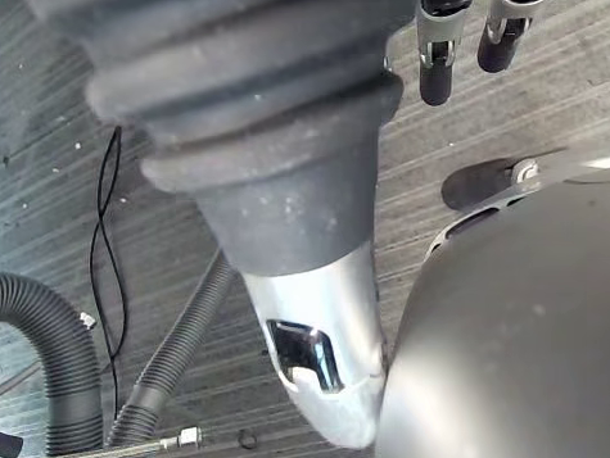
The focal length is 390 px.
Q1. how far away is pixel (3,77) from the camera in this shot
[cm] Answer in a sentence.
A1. It's roughly 84.7 centimeters from the lens.

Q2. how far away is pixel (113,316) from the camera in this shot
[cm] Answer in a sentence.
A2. It's roughly 82.5 centimeters from the lens.

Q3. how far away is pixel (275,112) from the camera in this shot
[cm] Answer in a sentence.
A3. It's roughly 4.5 centimeters from the lens.

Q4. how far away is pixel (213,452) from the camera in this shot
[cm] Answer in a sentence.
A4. It's roughly 78.2 centimeters from the lens.

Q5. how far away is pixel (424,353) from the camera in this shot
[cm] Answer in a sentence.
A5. It's roughly 6.4 centimeters from the lens.

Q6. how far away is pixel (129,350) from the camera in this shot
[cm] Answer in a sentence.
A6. It's roughly 82.1 centimeters from the lens.

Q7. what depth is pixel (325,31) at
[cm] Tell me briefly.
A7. Looks like 4.2 centimeters.

